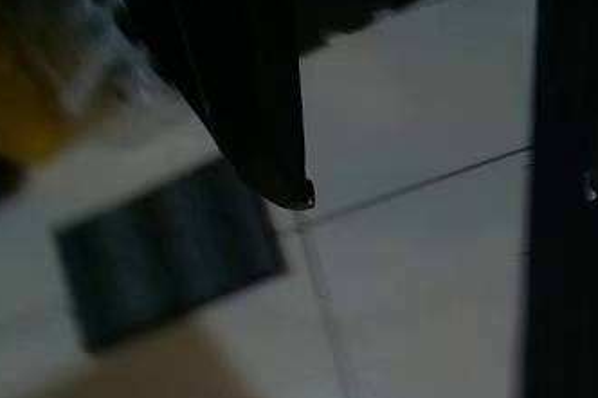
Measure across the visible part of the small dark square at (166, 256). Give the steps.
Actual size ≈ 15.2 cm
Endpoints: (140, 196), (190, 310)
Size in pixels = √((190 − 140)² + (310 − 196)²) = 124 px
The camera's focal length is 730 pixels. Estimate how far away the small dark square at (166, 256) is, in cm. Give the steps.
Distance from the camera = focal length × actual size / size in pixels = 730 × 15.2 / 124 = 89.5 cm
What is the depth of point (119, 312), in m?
0.881
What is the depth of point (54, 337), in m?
0.874
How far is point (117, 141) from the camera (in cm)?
88.5
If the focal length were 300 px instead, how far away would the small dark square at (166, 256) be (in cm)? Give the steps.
Distance from the camera = focal length × actual size / size in pixels = 300 × 15.2 / 124 = 36.8 cm
